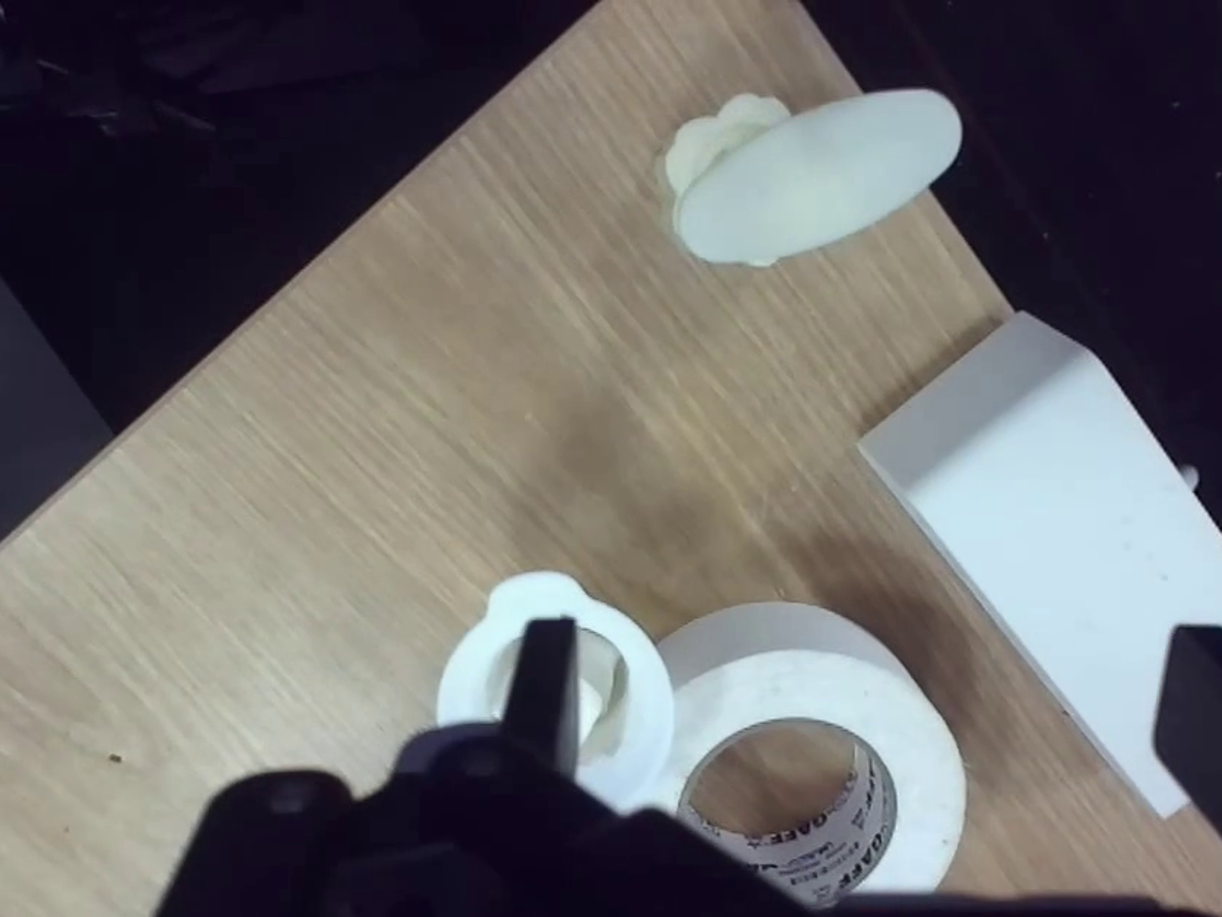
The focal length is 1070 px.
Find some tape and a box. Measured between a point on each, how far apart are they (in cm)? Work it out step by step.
Tape: pixel (928, 789), depth ≈ 39.5 cm
Box: pixel (1056, 527), depth ≈ 35.8 cm
Gap in the image plane ≈ 10.2 cm
Depth gap = 39.5 − 35.8 = 3.7 cm
Straight-line distance = √(gap in the image plane² + depth gap²) = √(10.2² + 3.7²) = 10.9 cm
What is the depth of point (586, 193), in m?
0.371
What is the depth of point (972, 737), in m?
0.449
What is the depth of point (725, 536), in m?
0.413
